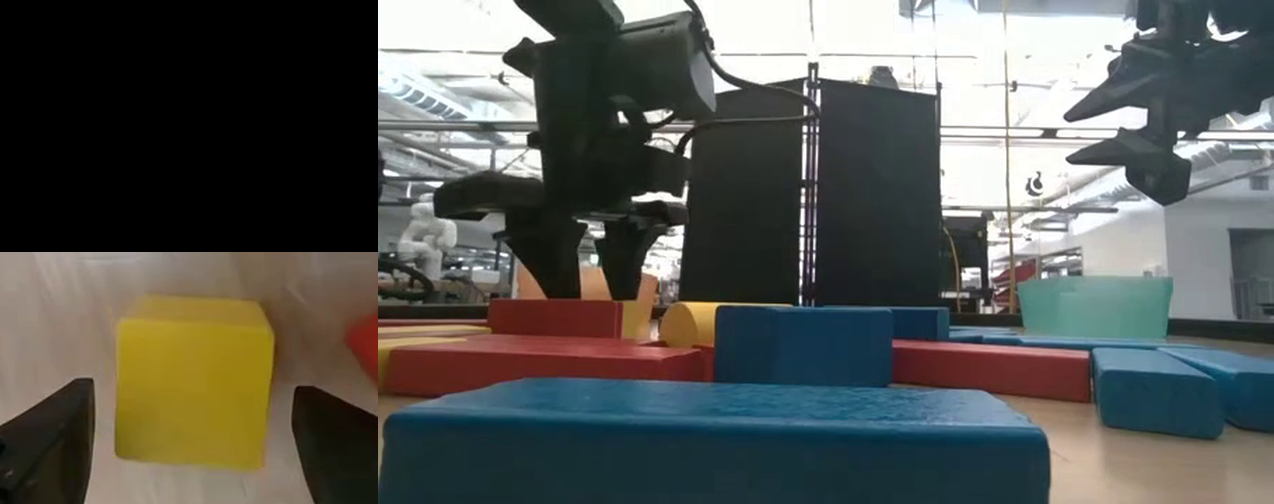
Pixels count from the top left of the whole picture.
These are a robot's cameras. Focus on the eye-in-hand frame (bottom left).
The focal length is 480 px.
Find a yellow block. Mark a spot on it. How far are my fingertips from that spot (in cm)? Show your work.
Where the fingertips would meet: pixel (207, 408), depth: about 11.0 cm
Yellow block: pixel (192, 379), depth: about 9.1 cm
Ahead = object depth - fingertip depth = 9.1 - 11.0 = -1.9 cm
Right of the fingertips: about -0.5 cm
Down from the fingertips: about -0.9 cm
Total distance = sqrt(ahead^2 + right^2 + down^2) = sqrt((-1.9)^2 + (-0.5)^2 + (-0.9)^2) = 2.2 cm
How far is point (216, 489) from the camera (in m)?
0.128
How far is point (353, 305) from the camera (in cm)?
11.5
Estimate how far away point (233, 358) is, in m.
0.090
